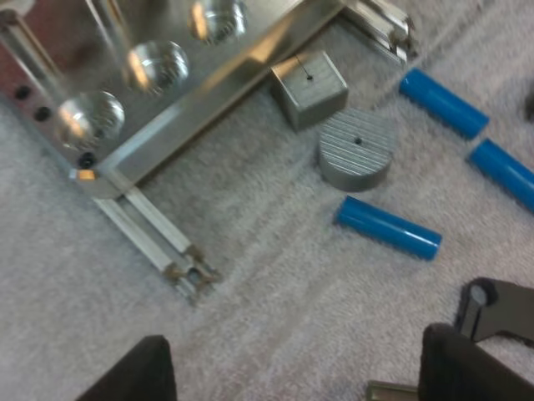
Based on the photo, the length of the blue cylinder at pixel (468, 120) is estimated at 6 cm.
